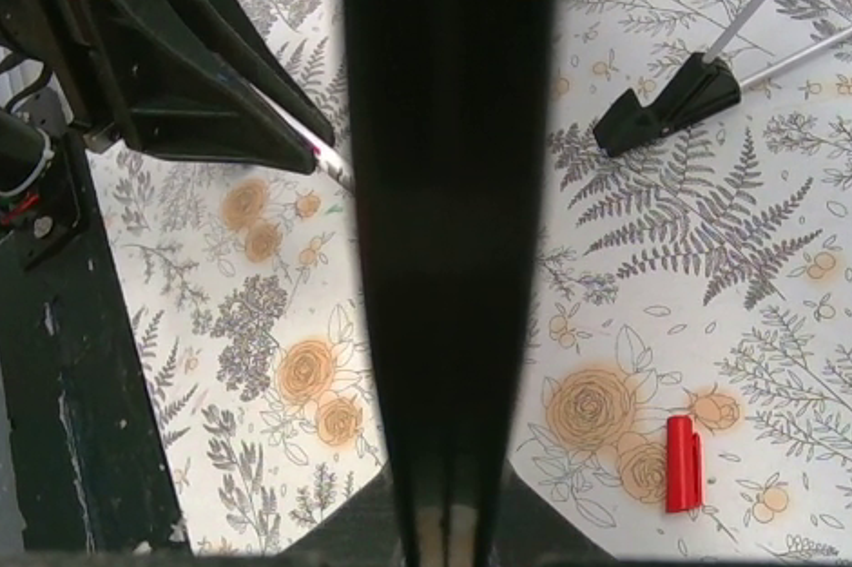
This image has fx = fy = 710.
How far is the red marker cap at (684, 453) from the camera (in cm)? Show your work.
Actual size ≈ 4.0 cm
Edge pixels: (684, 417), (684, 509)
Size in pixels = 509 − 417 = 92 px
Depth = focal length × actual size ÷ size in pixels = 710 × 4.0 ÷ 92 = 30.9 cm
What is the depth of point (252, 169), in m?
0.500
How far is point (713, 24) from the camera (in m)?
0.385
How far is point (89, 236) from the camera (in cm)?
55.5
